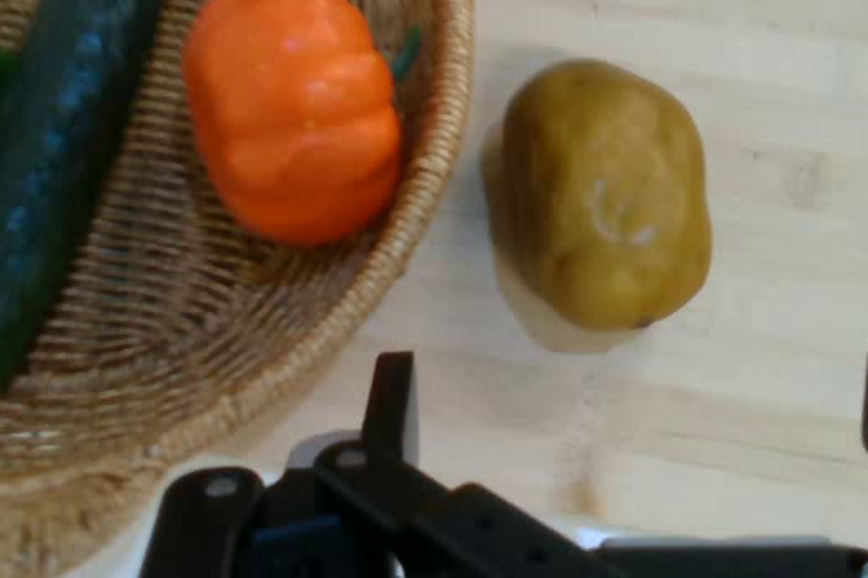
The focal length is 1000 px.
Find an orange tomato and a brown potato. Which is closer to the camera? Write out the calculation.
Orange tomato: at (291, 105), depth ≈ 27.6 cm
Brown potato: at (602, 195), depth ≈ 30.7 cm
Depths: 27.6 < 30.7
Answer: orange tomato
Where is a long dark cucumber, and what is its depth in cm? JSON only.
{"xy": [47, 122], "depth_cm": 30.5}
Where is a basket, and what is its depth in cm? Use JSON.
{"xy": [414, 166], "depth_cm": 28.3}
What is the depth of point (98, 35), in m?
0.316
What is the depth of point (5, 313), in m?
0.299
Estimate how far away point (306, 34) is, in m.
0.281
